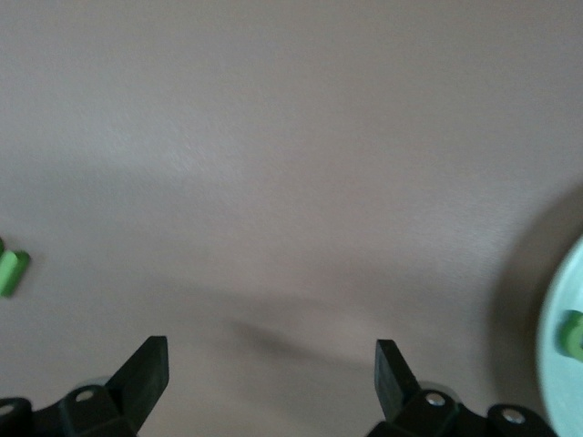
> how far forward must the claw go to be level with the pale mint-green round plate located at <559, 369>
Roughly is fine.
0.03 m
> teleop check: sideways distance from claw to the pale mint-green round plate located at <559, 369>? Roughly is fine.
right 0.16 m
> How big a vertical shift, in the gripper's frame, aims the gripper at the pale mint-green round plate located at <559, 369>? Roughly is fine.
down 0.02 m
